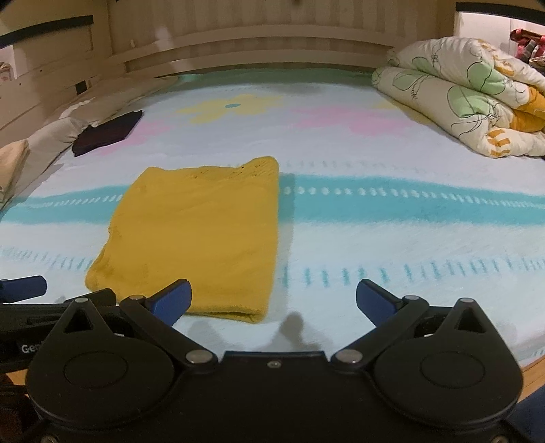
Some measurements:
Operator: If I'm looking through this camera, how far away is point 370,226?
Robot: From the lens, point 370,226 is about 281 millimeters away.
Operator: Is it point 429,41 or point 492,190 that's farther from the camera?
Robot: Between point 429,41 and point 492,190, the one lying at greater depth is point 429,41.
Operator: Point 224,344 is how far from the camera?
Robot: The distance from the camera to point 224,344 is 183 millimeters.
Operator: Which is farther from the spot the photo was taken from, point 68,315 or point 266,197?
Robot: Comparing how far point 68,315 and point 266,197 are from the camera, the farther is point 266,197.
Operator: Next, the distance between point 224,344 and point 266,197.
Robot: The distance from point 224,344 to point 266,197 is 163 millimeters.
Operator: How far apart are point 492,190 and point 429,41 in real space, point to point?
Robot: In the real scene, point 492,190 and point 429,41 are separated by 539 millimeters, point to point.
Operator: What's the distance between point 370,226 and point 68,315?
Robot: The segment joining point 370,226 and point 68,315 has a length of 285 millimeters.
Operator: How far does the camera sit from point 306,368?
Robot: In this image, the depth of point 306,368 is roughly 54 millimeters.
